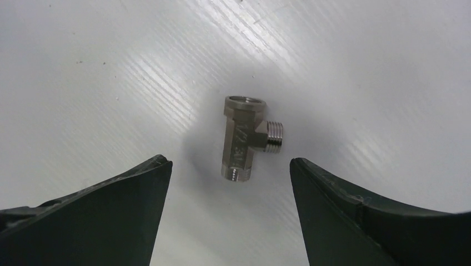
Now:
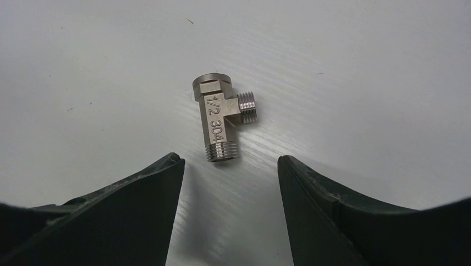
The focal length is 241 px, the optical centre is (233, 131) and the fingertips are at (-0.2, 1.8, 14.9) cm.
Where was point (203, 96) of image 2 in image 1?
[233, 121]
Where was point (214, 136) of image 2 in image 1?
[234, 162]
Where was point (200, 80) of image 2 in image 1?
[234, 106]
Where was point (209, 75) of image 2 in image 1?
[244, 105]
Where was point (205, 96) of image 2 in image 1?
[236, 122]
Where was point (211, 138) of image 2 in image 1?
[231, 164]
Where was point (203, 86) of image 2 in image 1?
[235, 112]
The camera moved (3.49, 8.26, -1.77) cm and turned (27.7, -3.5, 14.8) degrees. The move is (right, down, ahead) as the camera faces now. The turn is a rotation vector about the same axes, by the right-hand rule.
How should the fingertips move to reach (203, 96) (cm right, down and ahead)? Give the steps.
In image 1: (233, 121)
Lens distortion: small
Without the rotation = (233, 121) rotated by (-27.7, 3.5, -14.8) degrees = (262, 242)
Shift in y = 242 - 96 = 146 px
Pixels from centre = 242 - 131 = 111 px
Depth = (focal length * move down - pixels from centre * move ahead) / shift = (241 * 8.26 - 111 * (-1.77)) / 146 = (1990.66 - (-196.47)) / 146 = 2187.13 / 146 = 15.0 cm
Right of the camera = (x - centre x) * depth / focal length = (203 - 233) * 15.0 / 241 = -1.9 cm
Down from the camera = (y - centre y) * depth / focal length = (96 - 131) * 15.0 / 241 = -2.2 cm
From the fingertips = (right, down, depth) - fingertips = (-1.9, -2.2, 15.0) - (-0.2, 1.8, 14.9) = (-1.7, -4.0, 0.1) cm
If I closed now, would that point be between the fingertips? no
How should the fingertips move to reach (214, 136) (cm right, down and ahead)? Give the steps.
In image 1: (234, 162)
Lens distortion: small
Without the rotation = (234, 162) rotated by (-27.7, 3.5, -14.8) degrees = (278, 295)
Shift in y = 295 - 136 = 159 px
Pixels from centre = 295 - 131 = 164 px
Depth = (focal length * move down - pixels from centre * move ahead) / shift = (241 * 8.26 - 164 * (-1.77)) / 159 = (1990.66 - (-290.28)) / 159 = 2280.94 / 159 = 14.3 cm
Right of the camera = (x - centre x) * depth / focal length = (214 - 233) * 14.3 / 241 = -1.1 cm
Down from the camera = (y - centre y) * depth / focal length = (136 - 131) * 14.3 / 241 = 0.3 cm
From the fingertips = (right, down, depth) - fingertips = (-1.1, 0.3, 14.3) - (-0.2, 1.8, 14.9) = (-0.9, -1.5, -0.6) cm
If I closed now, would that point be between the fingertips? maybe
